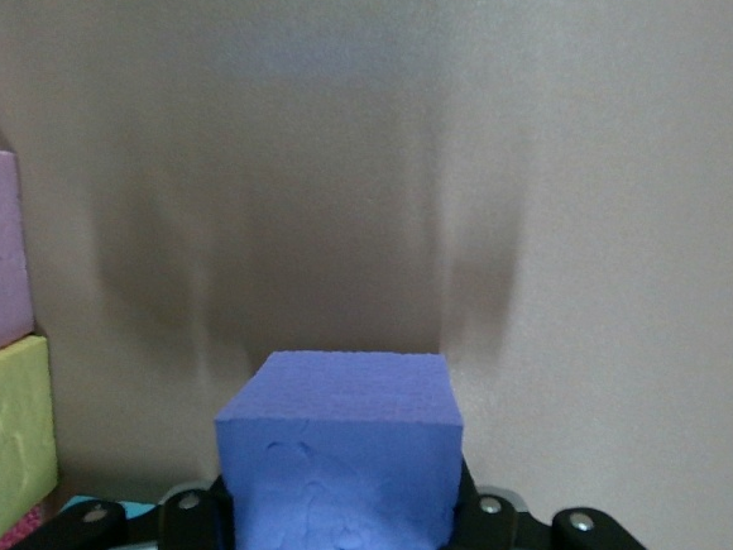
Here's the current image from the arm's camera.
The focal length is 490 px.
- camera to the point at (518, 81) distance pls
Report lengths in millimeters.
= 154
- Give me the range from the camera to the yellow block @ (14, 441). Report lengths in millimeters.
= 170
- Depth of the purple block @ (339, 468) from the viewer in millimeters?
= 113
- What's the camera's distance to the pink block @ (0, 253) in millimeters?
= 163
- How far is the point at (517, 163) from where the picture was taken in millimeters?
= 159
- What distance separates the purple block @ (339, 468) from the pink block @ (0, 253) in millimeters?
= 135
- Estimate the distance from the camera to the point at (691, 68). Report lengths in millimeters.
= 150
